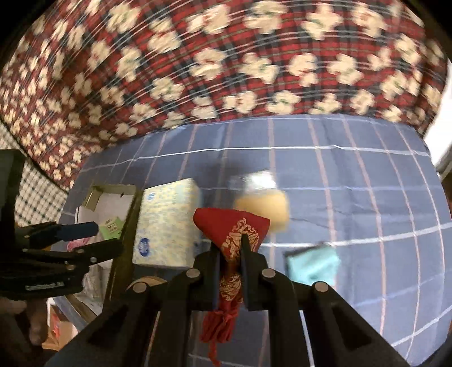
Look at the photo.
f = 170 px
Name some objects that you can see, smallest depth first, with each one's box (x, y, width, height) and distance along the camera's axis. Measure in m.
- teal cloth: [286, 244, 54, 42]; 0.182 m
- yellow sponge: [234, 189, 56, 43]; 0.198 m
- white patterned box: [133, 178, 68, 90]; 0.213 m
- open cardboard box: [67, 184, 76, 138]; 0.337 m

